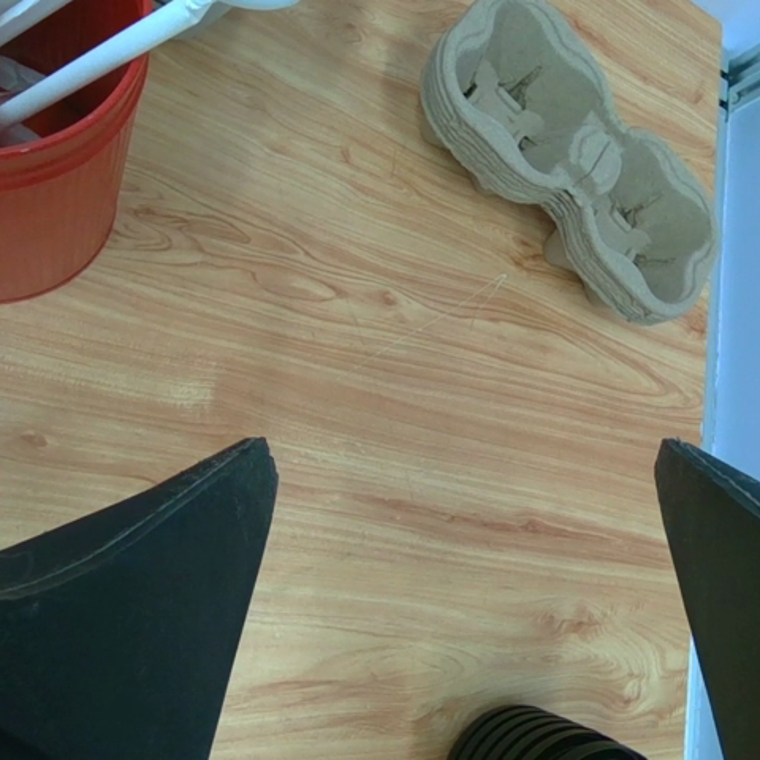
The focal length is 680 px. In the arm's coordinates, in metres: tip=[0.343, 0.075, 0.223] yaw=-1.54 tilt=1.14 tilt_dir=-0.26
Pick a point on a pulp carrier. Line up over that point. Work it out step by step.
Pulp carrier: at (578, 159)
Spot straight below the gripper: (241, 480)
Offset right in the picture ≈ 0.162 m
Offset up in the picture ≈ 0.179 m
Picture right, in the arm's axes = (cos(yaw), sin(yaw)) = (cos(-1.54), sin(-1.54)) = (0.031, -1.000)
Picture up, in the arm's axes = (-sin(yaw), cos(yaw)) = (1.000, 0.031)
Move = offset right * picture right + offset up * picture up = 0.162 * (0.031, -1.000) + 0.179 * (1.000, 0.031) = (0.184, -0.156) m
Target = tip + move = (0.343, 0.075) + (0.184, -0.156) = (0.527, -0.081) m
Length of the move = sqrt(0.184^2 + (-0.156)^2) = 0.241 m
Lined up before moving (within 0.02 m)? 0.241 >= 0.02, so no
